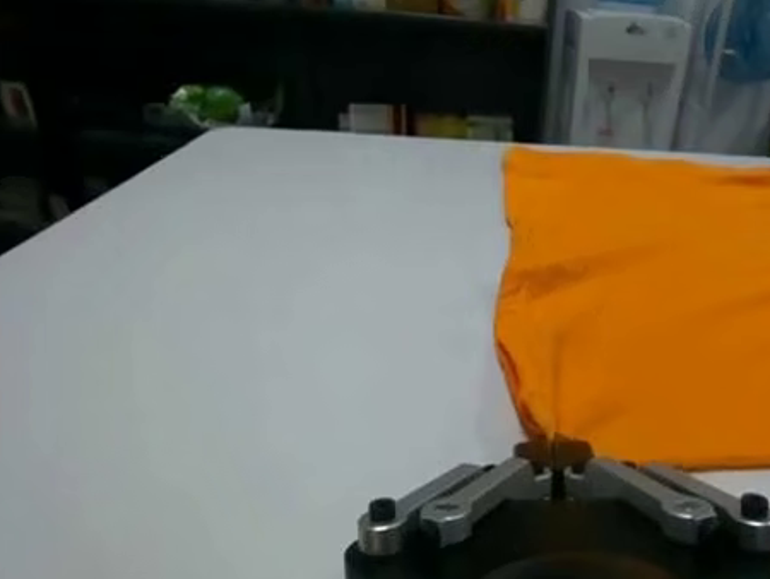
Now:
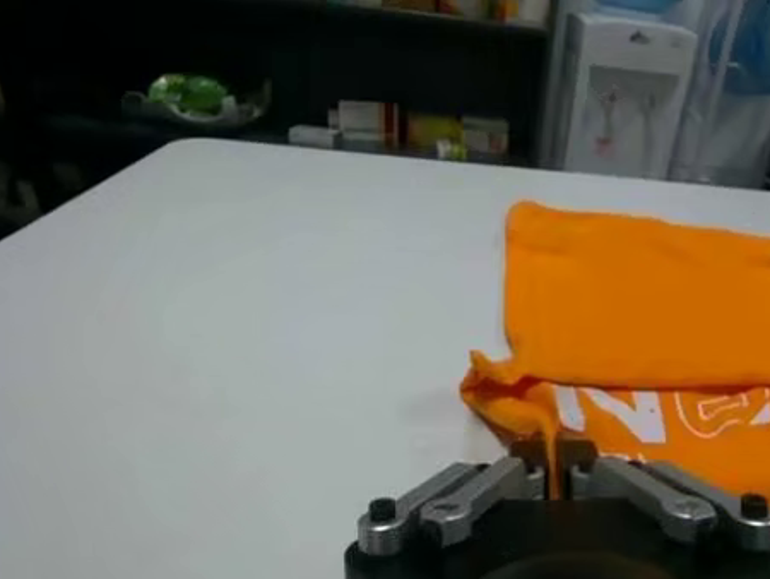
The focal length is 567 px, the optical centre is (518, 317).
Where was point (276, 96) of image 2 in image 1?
[288, 103]
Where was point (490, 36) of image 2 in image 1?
[491, 34]
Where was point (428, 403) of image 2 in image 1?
[449, 314]
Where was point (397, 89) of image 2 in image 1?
[404, 90]
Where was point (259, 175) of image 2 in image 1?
[289, 155]
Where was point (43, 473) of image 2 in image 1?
[148, 362]
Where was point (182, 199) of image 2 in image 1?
[224, 175]
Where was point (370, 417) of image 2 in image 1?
[401, 324]
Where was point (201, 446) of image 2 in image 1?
[267, 344]
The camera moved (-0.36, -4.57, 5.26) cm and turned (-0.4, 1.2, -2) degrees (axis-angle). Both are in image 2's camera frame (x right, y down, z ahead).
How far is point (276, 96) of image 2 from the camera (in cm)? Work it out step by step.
Match in image 1: (288, 103)
Lens distortion: small
Corrected for the turn = (288, 103) rotated by (0.4, -1.2, 2) degrees = (281, 88)
Shift in y = 88 − 96 = -8 px, too small to triangulate
Depth by eye ≈ 173.6 cm
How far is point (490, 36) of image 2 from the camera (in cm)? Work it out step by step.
Match in image 1: (491, 34)
Lens distortion: small
Corrected for the turn = (491, 34) rotated by (0.4, -1.2, 2) degrees = (489, 28)
Shift in y = 28 − 36 = -8 px, too small to triangulate
Depth by eye ≈ 167.1 cm
